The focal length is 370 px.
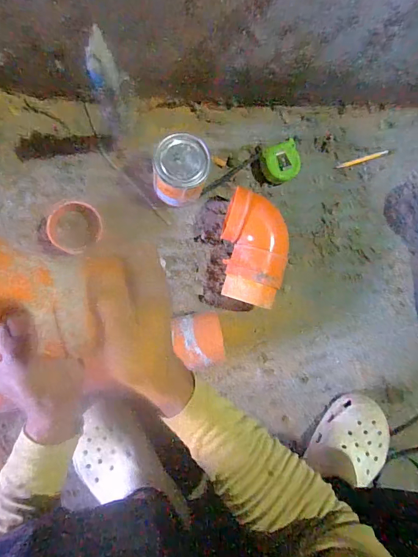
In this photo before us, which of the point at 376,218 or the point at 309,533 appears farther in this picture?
the point at 376,218

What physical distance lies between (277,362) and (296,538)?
319mm

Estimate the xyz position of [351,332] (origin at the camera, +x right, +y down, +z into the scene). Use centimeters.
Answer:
(24.7, 9.3, 64.9)

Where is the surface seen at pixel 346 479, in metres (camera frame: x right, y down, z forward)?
(0.212, 0.309, 0.583)

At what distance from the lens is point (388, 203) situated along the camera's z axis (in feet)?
2.080

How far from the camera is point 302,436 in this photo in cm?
61.2

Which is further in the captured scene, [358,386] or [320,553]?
[358,386]

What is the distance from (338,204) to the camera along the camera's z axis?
2.158 ft

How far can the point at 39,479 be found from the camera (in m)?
0.322

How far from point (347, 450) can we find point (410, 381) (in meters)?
0.162

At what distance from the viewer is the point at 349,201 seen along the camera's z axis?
2.146ft

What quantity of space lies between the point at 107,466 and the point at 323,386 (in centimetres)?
36.1

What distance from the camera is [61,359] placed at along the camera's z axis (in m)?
0.279

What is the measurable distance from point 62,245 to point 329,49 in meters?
0.519

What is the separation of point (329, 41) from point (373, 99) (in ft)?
0.404

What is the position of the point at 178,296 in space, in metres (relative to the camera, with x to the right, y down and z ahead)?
(-0.050, 0.030, 0.613)

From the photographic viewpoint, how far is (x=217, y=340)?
619 mm

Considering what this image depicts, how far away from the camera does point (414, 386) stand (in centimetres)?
63.2

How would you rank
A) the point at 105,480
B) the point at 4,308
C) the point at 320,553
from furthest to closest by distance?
the point at 105,480 > the point at 320,553 > the point at 4,308

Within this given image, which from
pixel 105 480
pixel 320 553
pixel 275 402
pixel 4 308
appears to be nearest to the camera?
pixel 4 308

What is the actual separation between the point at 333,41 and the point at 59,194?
496 mm

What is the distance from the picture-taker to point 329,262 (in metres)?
0.656

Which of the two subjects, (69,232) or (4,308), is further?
(69,232)
